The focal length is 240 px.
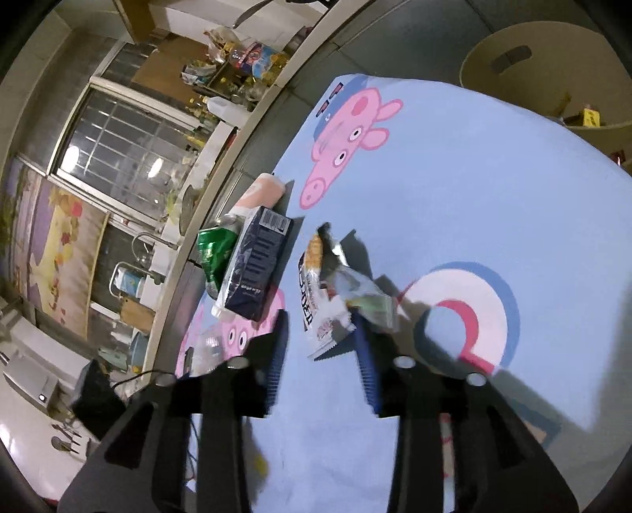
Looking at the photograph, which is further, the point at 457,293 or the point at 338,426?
the point at 338,426

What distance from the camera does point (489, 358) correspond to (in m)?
0.08

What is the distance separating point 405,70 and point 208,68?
3.470ft

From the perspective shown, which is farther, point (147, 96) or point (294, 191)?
point (147, 96)

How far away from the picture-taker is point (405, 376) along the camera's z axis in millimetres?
69

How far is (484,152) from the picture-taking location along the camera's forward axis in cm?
10.1

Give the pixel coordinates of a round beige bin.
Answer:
(544, 75)

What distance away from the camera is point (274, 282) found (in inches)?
10.32

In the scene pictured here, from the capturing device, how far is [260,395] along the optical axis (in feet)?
0.23

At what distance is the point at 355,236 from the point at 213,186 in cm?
76.9

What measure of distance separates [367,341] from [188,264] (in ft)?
2.96

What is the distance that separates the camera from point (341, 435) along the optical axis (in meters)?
0.12

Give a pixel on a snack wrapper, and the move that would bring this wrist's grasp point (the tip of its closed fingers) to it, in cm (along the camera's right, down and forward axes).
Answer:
(316, 292), offset (-0.2, -1.7, 1.2)

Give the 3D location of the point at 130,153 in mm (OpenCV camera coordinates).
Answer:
(-1241, -698, 1144)

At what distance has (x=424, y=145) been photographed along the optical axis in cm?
14.4

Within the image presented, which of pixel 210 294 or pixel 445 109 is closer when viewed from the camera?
pixel 445 109

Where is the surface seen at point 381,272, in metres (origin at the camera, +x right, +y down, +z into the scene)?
(0.039, 0.008, 0.146)

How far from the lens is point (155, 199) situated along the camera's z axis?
1.26 m

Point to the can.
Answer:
[215,248]

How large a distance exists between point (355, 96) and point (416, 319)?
0.962 feet
